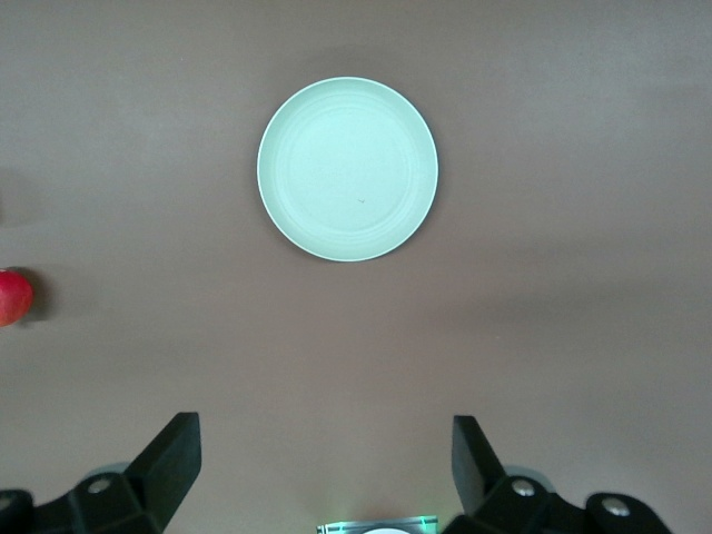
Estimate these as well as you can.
* **gripper tip distance to the pale green plate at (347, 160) (m):** 0.44
